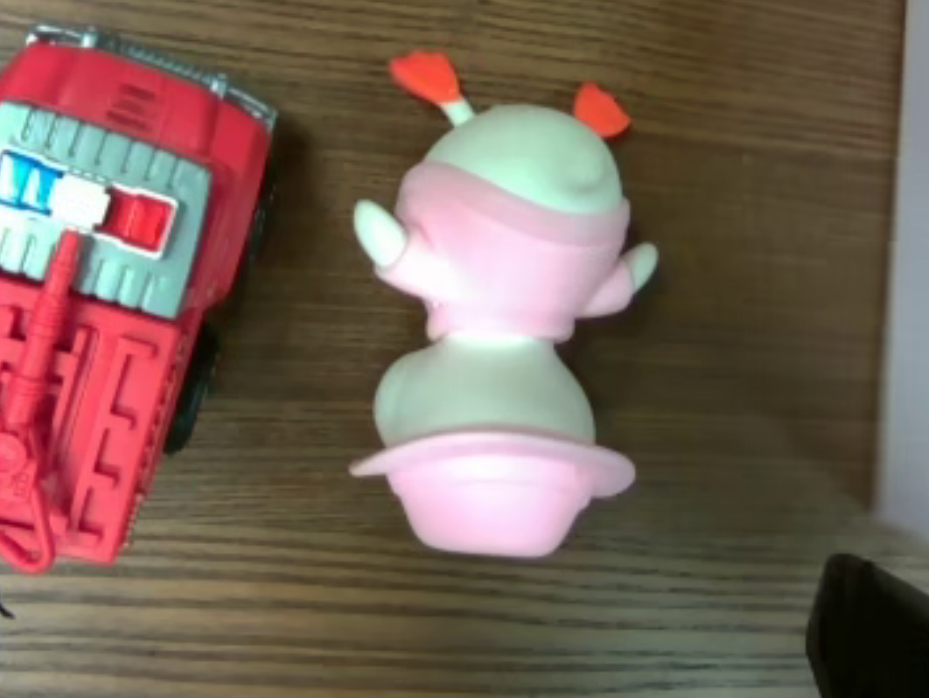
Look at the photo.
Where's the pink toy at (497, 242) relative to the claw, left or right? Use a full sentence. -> Horizontally, the pink toy at (497, 242) is offset from the gripper to the right.
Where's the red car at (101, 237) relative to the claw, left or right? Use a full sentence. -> Horizontally, the red car is offset from the gripper to the left.
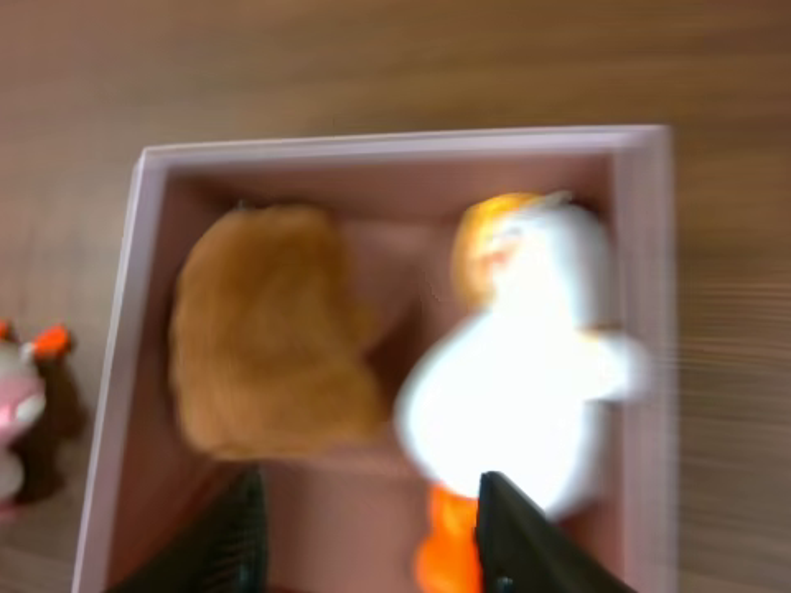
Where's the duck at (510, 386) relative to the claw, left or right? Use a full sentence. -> Horizontally, the duck at (510, 386) is offset from the gripper to the right.
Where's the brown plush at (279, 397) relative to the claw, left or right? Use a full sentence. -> Horizontally, the brown plush is offset from the gripper to the left.
